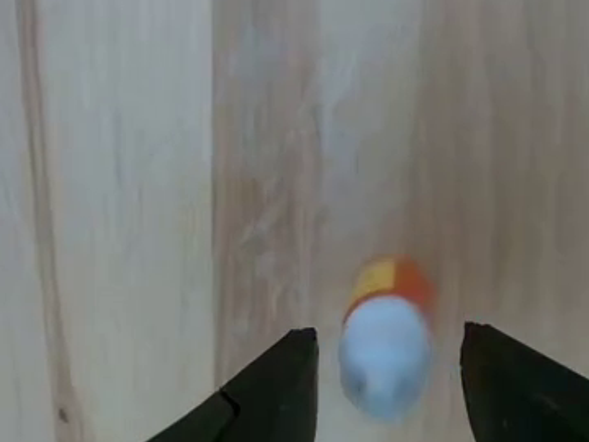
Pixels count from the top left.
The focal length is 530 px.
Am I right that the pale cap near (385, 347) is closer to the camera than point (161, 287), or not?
Yes.
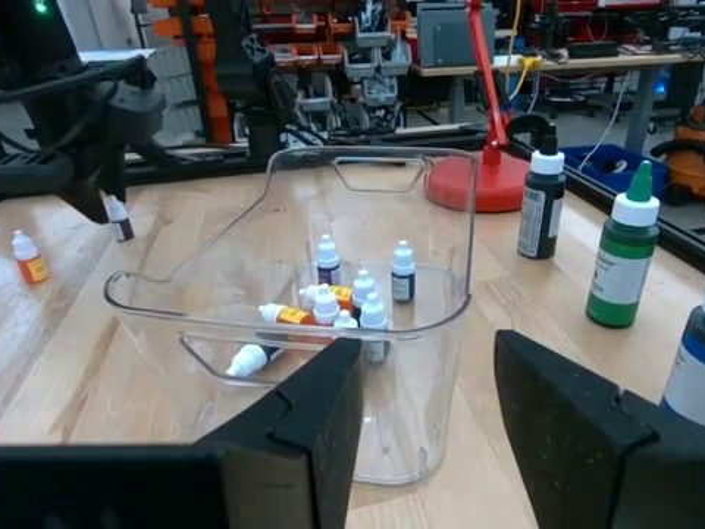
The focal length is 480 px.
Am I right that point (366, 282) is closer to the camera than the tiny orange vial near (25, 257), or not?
Yes.
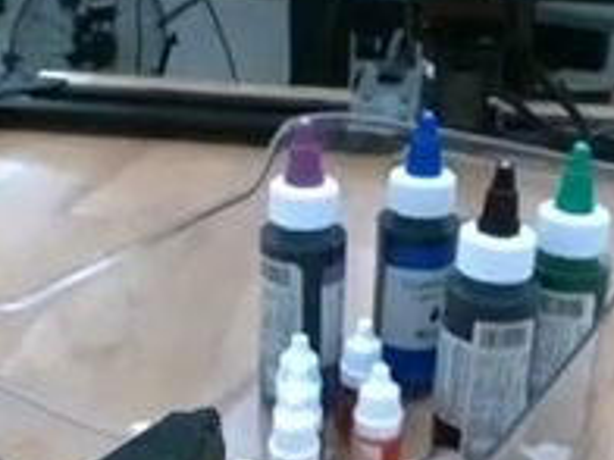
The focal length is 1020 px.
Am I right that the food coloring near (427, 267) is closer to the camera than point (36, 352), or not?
Yes.
